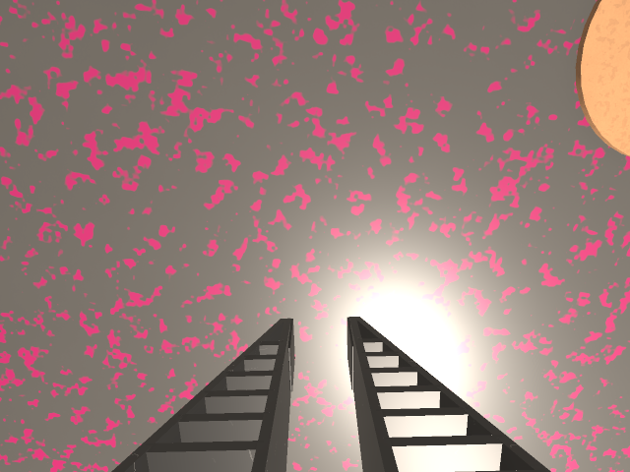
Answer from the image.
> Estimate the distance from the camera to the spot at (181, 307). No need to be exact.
231 mm.
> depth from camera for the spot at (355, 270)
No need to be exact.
226 mm.
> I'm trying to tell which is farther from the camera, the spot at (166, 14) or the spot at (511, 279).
The spot at (511, 279).
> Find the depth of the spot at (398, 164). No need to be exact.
210 mm.
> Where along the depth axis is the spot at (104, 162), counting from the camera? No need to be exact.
208 mm.
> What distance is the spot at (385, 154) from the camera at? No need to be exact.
208 mm.
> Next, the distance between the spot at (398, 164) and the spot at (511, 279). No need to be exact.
88 mm.
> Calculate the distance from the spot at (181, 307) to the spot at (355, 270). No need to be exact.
94 mm.
